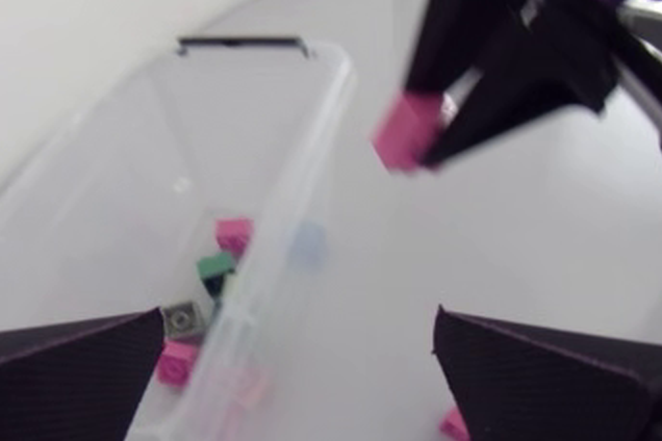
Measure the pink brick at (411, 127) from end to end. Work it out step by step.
Actual size ~ 3.7 cm
Edges: (387, 166), (431, 95)
Apparent size = sqrt((431 - 387)**2 + (166 - 95)**2) = 84 px
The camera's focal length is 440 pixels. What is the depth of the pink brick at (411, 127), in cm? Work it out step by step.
Distance from the camera = focal length * actual size / apparent size = 440 * 3.7 / 84 = 19.4 cm
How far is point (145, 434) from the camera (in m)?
0.143
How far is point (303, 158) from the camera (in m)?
0.226
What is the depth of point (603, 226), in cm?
37.4
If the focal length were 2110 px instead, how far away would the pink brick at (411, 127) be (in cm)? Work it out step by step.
Distance from the camera = focal length * actual size / apparent size = 2110 * 3.7 / 84 = 92.9 cm
